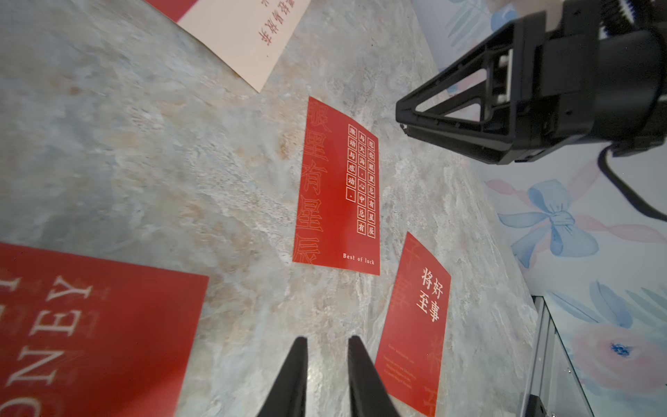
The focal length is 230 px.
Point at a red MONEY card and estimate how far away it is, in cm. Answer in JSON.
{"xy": [337, 236], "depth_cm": 19.7}
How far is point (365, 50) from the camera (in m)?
0.288
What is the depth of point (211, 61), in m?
0.165
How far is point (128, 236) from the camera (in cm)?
11.8
